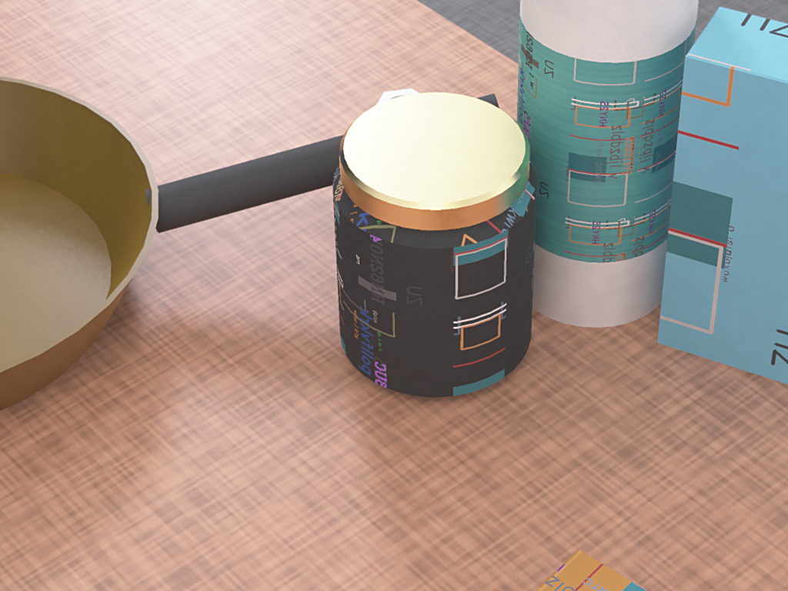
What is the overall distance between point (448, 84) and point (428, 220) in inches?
10.49

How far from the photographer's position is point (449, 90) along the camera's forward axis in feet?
3.491

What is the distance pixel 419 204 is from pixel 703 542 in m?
0.184

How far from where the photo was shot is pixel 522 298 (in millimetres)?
868

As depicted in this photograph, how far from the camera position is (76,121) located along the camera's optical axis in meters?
0.987

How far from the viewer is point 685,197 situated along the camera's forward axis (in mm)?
849

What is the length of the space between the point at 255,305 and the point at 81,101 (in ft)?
0.476

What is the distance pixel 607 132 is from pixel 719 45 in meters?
0.064

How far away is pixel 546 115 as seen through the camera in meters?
0.853

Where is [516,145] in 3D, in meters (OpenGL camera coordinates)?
(0.052, 0.064, -0.840)

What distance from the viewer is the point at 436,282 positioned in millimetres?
833

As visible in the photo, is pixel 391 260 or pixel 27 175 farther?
pixel 27 175

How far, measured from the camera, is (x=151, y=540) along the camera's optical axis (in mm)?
826

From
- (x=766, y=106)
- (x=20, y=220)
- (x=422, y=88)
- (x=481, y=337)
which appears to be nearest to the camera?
(x=766, y=106)

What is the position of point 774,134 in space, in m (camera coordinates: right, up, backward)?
(0.156, 0.066, -0.807)

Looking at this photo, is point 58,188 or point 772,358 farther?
point 58,188

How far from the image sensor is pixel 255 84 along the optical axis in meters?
1.072
